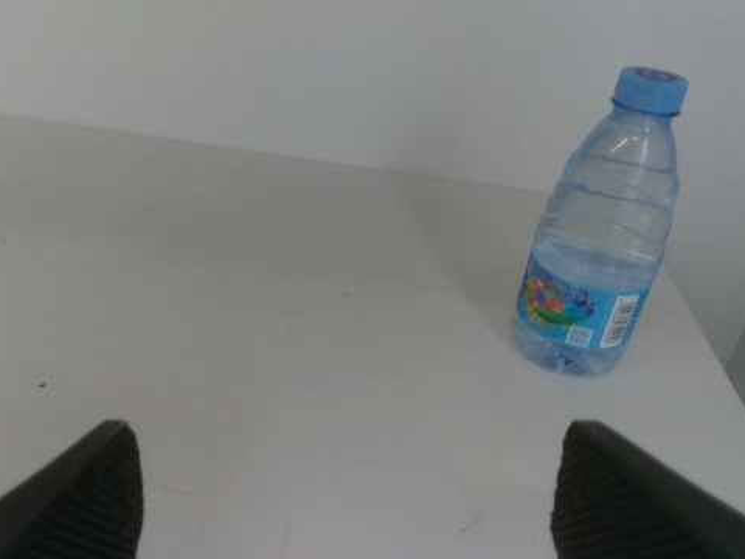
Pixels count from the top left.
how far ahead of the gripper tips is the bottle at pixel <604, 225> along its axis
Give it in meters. The bottle at pixel <604, 225> lies ahead of the gripper tips, along the gripper axis, by 0.245m.
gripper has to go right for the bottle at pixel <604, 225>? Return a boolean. true
